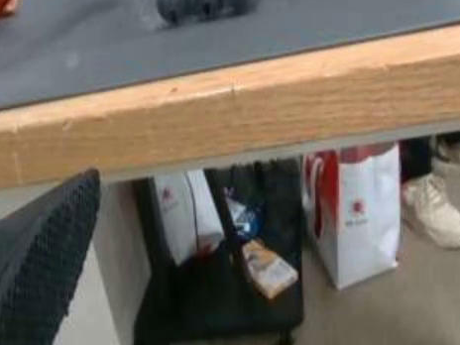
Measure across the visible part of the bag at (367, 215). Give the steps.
Physical size ≈ 28.8 cm
Endpoints: (306, 219), (400, 214)
Apparent size = √((400 - 306)² + (219 - 214)²) = 94 px
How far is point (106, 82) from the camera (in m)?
0.226
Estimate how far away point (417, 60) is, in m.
0.185
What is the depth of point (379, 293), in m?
1.288
